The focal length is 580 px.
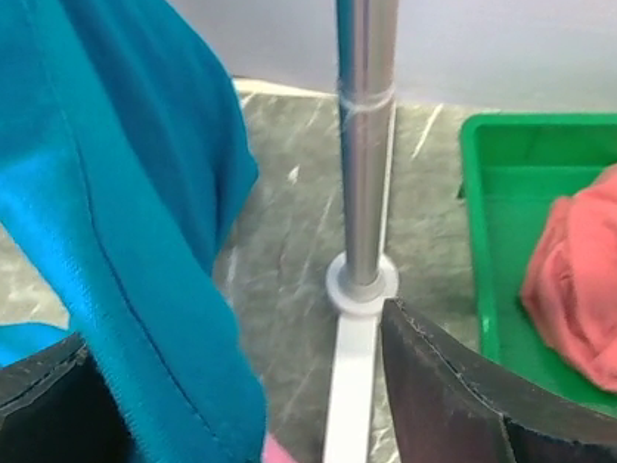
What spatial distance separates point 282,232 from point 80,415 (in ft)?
1.336

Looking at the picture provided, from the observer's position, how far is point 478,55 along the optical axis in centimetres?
50.4

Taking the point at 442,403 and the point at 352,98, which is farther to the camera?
the point at 352,98

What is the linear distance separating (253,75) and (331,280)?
0.239 m

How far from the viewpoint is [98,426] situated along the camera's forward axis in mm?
103

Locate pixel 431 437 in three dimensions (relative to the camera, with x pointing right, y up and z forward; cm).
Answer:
(2.1, -3.4, 9.7)

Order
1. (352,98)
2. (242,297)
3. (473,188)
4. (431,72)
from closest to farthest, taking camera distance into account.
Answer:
(352,98) < (473,188) < (242,297) < (431,72)

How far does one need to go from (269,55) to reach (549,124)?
25.4 cm

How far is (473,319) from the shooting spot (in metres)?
0.459

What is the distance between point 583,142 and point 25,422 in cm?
49.2

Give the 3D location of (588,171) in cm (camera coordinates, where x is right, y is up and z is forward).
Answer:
(24.1, 5.1, 50.9)

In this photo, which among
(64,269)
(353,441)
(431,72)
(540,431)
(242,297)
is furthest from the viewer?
(431,72)

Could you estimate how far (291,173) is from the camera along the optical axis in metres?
0.527

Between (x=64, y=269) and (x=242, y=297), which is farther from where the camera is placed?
(x=242, y=297)

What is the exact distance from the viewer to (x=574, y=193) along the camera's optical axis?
48.8 cm

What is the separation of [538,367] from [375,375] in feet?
0.399

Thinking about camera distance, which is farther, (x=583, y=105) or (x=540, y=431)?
(x=583, y=105)

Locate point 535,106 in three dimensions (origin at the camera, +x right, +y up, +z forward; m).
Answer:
(0.208, 0.114, 0.541)

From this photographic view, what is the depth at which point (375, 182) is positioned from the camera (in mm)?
292

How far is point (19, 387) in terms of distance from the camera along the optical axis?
8.5 cm

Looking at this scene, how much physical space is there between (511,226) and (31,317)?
41.2cm

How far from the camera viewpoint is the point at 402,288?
473 millimetres

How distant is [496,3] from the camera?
0.457 m
